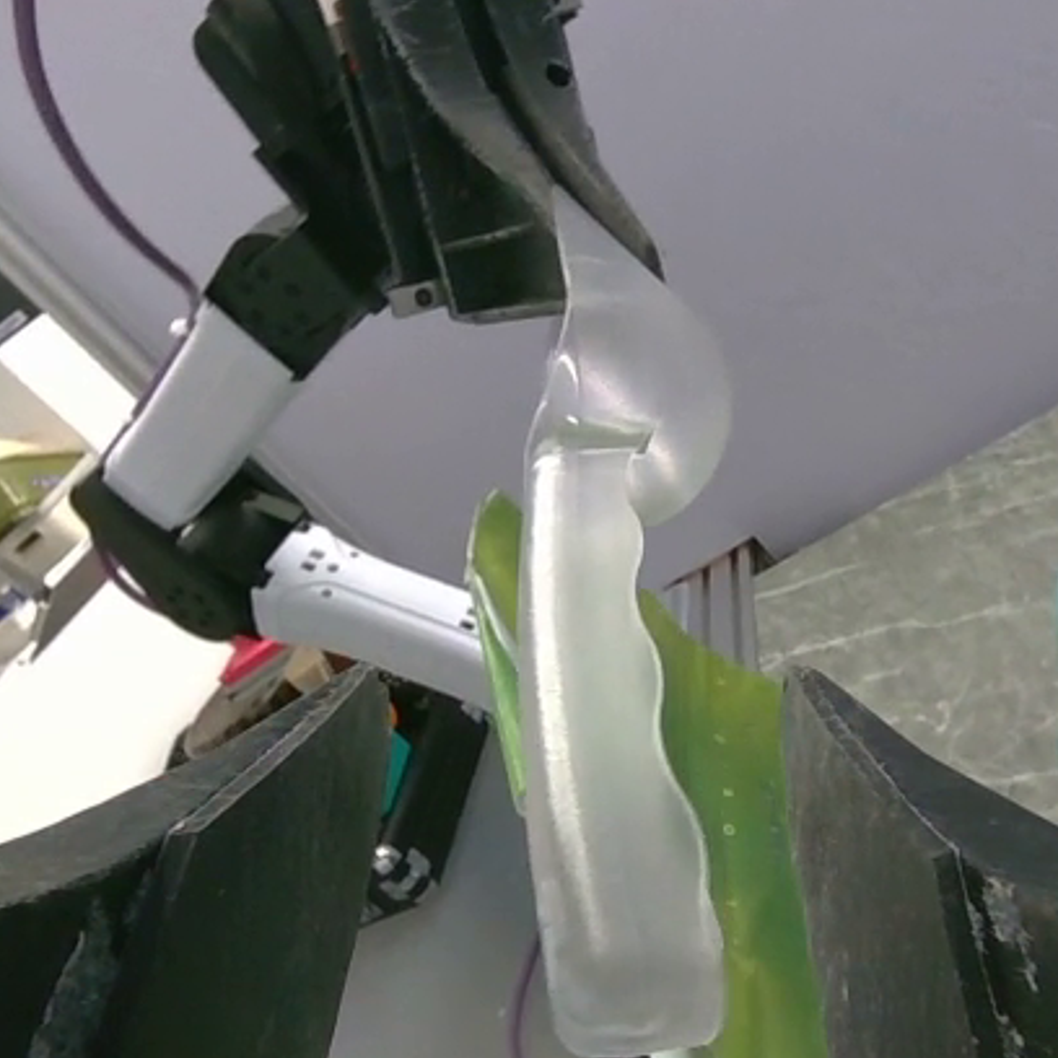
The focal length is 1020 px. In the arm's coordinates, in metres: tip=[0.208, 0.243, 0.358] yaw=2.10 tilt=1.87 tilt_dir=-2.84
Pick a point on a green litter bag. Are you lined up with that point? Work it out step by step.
Green litter bag: pixel (722, 709)
Where the gripper would land if it went straight down: (596, 704)
Offset right in the picture ≈ -0.044 m (measured in the arm's xy plane; from this camera angle, the point appears right of the landing spot)
Offset up in the picture ≈ 0.172 m
Picture right, in the arm's axes = (cos(yaw), sin(yaw)) = (cos(2.10), sin(2.10)) = (-0.505, 0.863)
Picture up, in the arm's axes = (-sin(yaw), cos(yaw)) = (-0.863, -0.505)
Move = offset right × picture right + offset up × picture up = -0.044 × (-0.505, 0.863) + 0.172 × (-0.863, -0.505) = (-0.126, -0.125) m
Target = tip + move = (0.208, 0.243) + (-0.126, -0.125) = (0.082, 0.118) m
Distance to move = √((-0.126)² + (-0.125)²) = 0.177 m
Lined up (within 0.02 m)? 0.177 ≥ 0.02, so no
